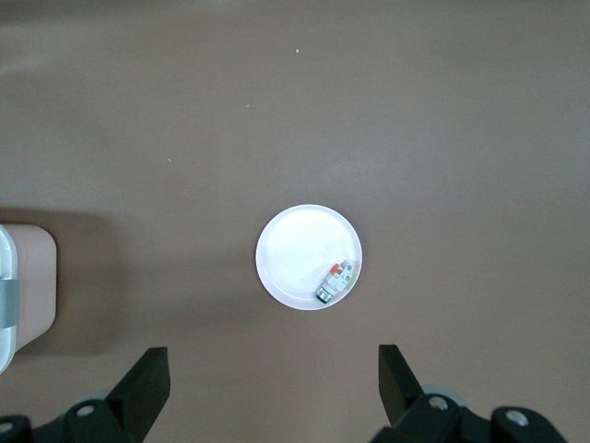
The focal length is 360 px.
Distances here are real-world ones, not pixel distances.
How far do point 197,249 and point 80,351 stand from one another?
0.281 metres

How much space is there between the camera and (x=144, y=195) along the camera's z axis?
62.7 cm

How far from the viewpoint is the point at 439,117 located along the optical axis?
63.0 centimetres

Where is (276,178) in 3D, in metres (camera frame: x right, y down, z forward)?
(-0.037, -0.078, 0.630)

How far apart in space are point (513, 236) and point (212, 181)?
21.63 inches

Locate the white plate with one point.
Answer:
(289,254)

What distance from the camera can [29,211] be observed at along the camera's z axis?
24.57 inches

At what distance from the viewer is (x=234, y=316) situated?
63.9 centimetres

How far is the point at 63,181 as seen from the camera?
0.623 m

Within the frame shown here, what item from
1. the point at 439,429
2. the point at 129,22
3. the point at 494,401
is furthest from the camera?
the point at 494,401

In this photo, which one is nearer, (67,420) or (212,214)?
(67,420)

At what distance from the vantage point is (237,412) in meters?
0.647

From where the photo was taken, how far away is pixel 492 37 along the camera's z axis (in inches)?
24.64

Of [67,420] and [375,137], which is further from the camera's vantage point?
[375,137]

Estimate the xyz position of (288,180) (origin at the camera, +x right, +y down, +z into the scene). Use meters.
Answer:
(-0.016, -0.075, 0.630)

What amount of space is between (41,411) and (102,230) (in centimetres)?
34.8

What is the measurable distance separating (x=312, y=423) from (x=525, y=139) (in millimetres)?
644

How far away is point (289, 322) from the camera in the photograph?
642 millimetres
